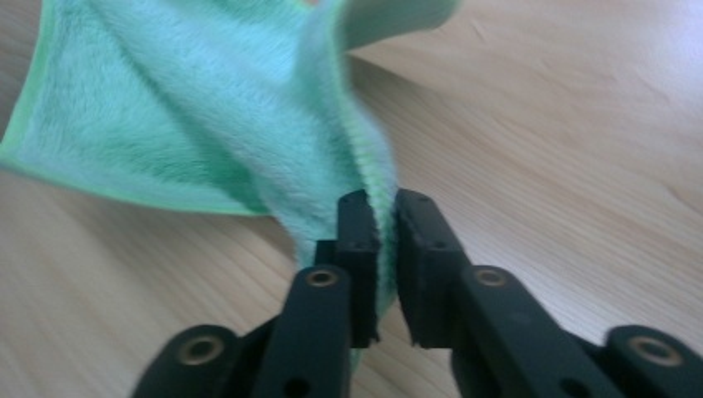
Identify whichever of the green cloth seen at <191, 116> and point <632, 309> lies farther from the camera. I think the green cloth seen at <191, 116>.
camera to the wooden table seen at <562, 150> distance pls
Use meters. The depth is 0.177 meters.
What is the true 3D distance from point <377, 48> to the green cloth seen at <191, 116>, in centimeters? They're about 12.4 centimeters apart.
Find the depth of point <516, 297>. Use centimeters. The depth is 6.5 centimeters.
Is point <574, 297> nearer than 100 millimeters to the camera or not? nope
